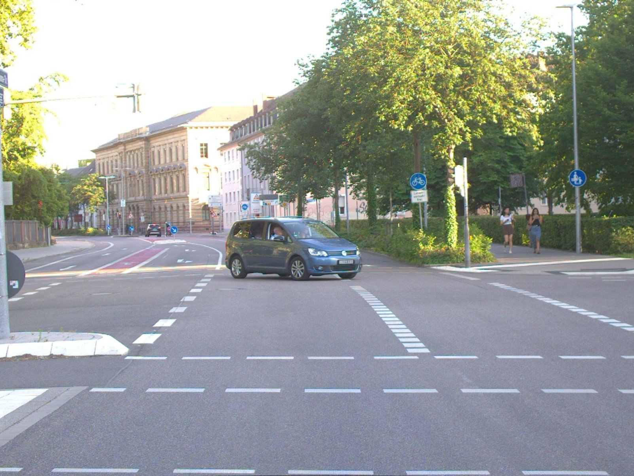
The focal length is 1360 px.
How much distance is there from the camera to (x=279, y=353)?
51.7 feet

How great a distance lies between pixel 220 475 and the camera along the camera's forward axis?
8.15 meters

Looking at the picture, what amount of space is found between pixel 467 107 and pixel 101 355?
29.2 meters

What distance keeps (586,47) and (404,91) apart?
8.20 metres

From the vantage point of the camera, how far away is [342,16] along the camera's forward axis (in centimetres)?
5231

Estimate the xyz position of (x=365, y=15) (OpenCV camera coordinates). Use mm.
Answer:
(1829, -8240, 50574)

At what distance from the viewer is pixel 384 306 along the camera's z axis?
23632 mm

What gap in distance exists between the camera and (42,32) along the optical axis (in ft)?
130

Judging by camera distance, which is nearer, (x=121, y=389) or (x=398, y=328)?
(x=121, y=389)

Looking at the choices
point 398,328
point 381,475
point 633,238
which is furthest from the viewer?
point 633,238

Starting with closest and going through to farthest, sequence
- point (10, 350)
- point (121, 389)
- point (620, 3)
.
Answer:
1. point (121, 389)
2. point (10, 350)
3. point (620, 3)

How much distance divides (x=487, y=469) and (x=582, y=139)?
153 ft

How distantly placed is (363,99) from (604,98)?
8.50m

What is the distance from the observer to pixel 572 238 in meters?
52.4

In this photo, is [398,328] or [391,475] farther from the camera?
[398,328]

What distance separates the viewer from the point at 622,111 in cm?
4558

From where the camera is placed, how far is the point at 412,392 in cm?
1210

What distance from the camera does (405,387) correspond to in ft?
41.0

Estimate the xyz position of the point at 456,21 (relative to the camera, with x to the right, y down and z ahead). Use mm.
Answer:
(4192, -6464, 40887)

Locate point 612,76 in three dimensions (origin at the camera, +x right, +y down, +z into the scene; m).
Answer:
(10.21, -5.52, 46.89)

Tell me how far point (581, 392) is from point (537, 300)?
12.8 metres

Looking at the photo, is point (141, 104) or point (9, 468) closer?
point (9, 468)

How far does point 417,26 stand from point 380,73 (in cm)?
271
